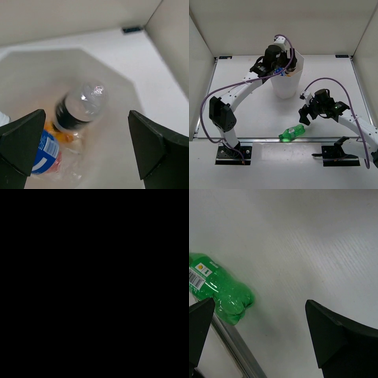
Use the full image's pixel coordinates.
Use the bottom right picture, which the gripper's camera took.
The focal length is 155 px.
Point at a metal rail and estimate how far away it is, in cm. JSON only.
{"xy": [224, 334], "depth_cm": 27.5}
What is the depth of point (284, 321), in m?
0.252
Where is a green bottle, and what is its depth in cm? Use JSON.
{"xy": [212, 285], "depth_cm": 20.8}
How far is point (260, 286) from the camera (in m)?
0.254
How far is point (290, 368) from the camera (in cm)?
25.8
